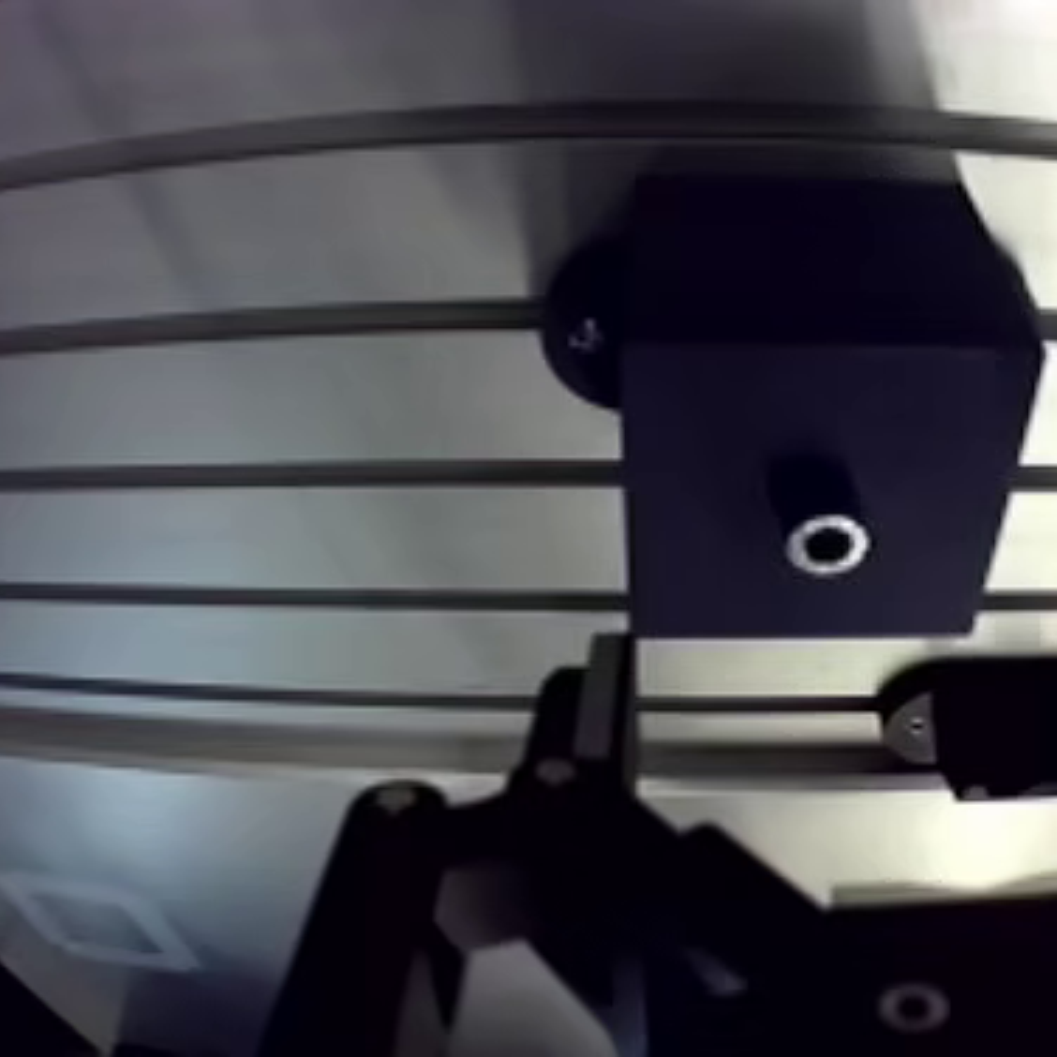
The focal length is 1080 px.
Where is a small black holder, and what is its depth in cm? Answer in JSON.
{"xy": [794, 321], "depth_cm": 18.4}
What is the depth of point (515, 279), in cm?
24.6
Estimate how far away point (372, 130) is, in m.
0.222
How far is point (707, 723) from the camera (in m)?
0.365
